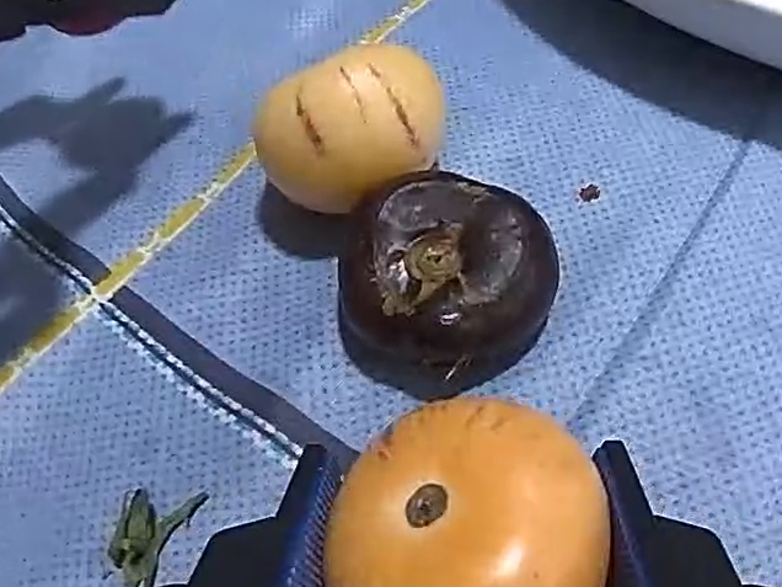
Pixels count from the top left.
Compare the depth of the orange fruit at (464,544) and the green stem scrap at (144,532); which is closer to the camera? The orange fruit
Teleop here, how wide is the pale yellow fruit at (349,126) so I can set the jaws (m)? Approximately 0.028m
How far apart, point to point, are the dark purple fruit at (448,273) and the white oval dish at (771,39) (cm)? Approximately 9.8cm
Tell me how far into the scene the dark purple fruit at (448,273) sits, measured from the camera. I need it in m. Approximately 0.134m
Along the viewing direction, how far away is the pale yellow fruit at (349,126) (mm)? Approximately 141mm
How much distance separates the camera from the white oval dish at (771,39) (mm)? Approximately 163mm
